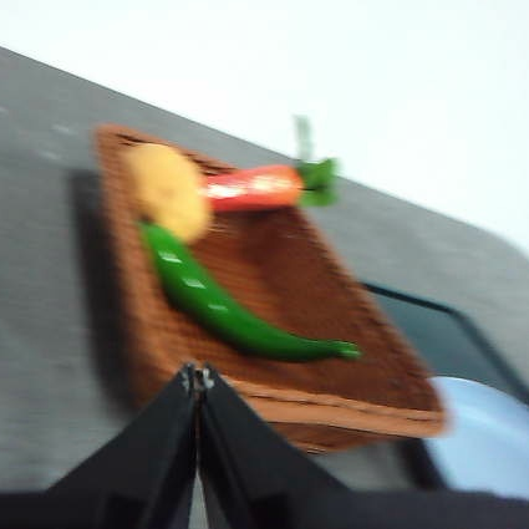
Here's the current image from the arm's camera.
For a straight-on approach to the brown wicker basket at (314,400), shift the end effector 53 mm right and 73 mm down.
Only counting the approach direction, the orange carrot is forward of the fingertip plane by 342 mm.
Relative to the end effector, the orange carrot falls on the right.
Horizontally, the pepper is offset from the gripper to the right.
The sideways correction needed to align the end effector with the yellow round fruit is 19 mm left.
